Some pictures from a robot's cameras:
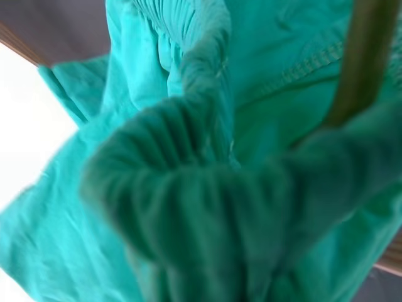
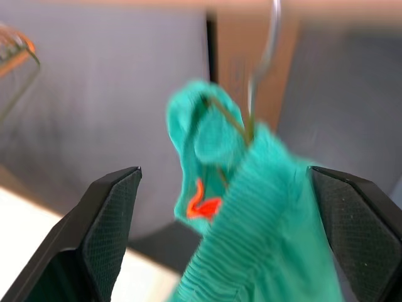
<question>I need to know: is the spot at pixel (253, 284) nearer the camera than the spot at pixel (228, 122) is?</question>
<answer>yes</answer>
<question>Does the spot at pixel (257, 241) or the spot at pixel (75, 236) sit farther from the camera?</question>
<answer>spot at pixel (257, 241)</answer>
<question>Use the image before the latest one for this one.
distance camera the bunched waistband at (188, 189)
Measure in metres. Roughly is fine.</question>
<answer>0.08</answer>
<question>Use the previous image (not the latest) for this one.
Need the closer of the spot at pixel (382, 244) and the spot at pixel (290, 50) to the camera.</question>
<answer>spot at pixel (382, 244)</answer>
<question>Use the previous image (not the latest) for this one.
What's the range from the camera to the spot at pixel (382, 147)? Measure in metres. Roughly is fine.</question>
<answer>0.08</answer>
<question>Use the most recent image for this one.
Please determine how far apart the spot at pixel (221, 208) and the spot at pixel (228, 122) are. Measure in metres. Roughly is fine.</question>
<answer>0.05</answer>
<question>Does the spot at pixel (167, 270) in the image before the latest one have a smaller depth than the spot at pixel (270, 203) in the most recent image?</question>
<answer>yes</answer>
